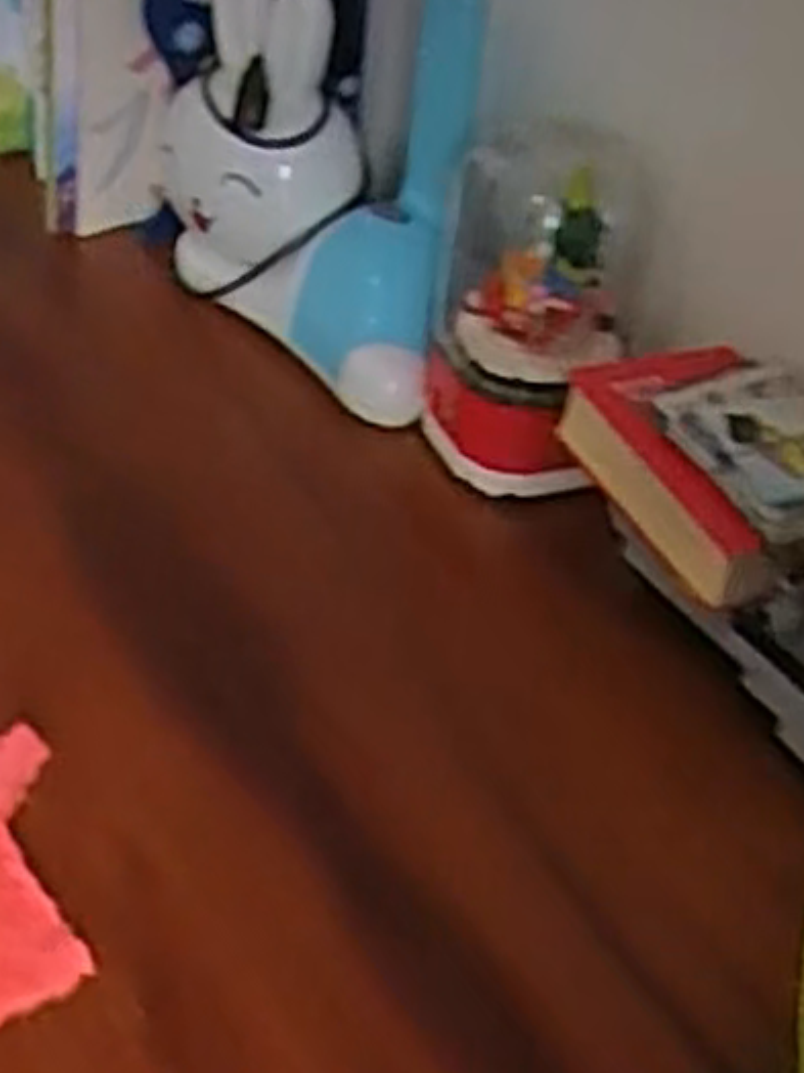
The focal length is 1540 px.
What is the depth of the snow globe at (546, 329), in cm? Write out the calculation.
Opposite edges: (578, 121), (497, 499)
True span ≈ 19.3 cm
Span in the image = √((578 − 497)² + (499 − 121)²) = 387 px
Depth = focal length × true span / span in the image = 1540 × 19.3 / 387 = 76.8 cm
